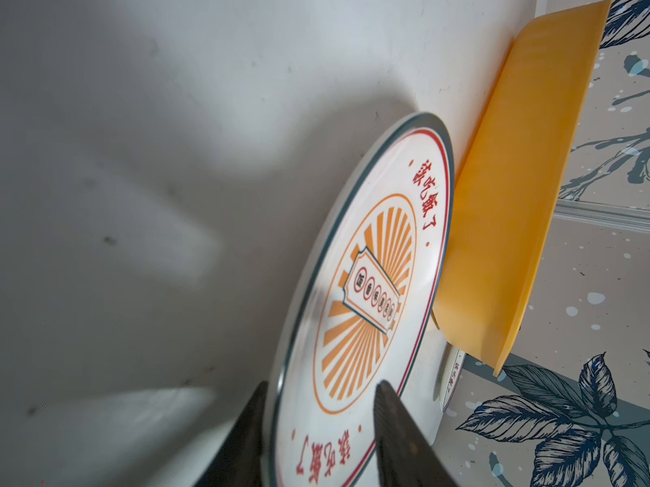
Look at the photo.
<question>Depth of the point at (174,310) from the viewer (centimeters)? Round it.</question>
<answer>About 7 centimeters.</answer>
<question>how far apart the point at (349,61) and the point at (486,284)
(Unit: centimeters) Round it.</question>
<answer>Looks like 18 centimeters.</answer>
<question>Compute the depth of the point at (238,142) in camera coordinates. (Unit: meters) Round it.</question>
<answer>I'd say 0.07 meters.</answer>
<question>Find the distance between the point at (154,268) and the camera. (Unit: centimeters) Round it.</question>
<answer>Around 6 centimeters.</answer>
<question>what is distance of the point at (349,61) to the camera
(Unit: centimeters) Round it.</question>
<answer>Roughly 9 centimeters from the viewpoint.</answer>
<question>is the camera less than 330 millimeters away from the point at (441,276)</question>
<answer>yes</answer>
